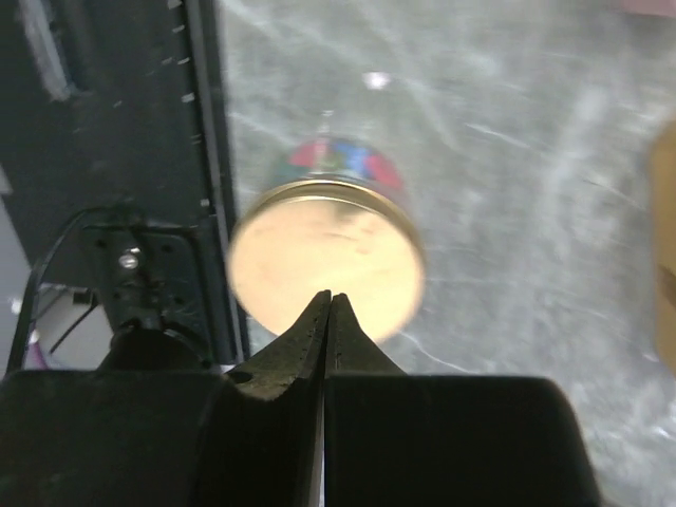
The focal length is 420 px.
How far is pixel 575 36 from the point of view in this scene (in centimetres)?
17.9

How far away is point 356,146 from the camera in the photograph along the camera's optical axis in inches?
8.40

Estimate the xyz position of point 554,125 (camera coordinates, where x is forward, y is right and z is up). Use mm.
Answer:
(201, 101, 61)

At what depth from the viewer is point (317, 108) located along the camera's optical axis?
0.670 feet

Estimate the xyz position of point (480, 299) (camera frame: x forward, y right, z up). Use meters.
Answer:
(0.264, 0.085, -0.031)

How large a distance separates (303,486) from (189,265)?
0.658 ft

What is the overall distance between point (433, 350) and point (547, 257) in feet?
0.328

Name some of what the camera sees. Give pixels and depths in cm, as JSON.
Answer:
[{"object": "gold lid", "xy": [327, 264], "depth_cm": 17.0}]

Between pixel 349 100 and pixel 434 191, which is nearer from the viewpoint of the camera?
pixel 349 100

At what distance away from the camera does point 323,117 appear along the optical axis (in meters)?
0.207

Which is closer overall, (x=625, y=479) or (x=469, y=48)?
(x=469, y=48)

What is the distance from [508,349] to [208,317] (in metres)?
0.206

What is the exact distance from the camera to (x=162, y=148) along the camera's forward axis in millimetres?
219

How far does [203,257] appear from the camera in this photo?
0.256 meters

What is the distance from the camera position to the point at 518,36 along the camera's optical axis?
181 millimetres

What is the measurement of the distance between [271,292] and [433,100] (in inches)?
4.63

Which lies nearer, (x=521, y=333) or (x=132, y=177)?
(x=132, y=177)

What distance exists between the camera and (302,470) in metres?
0.067
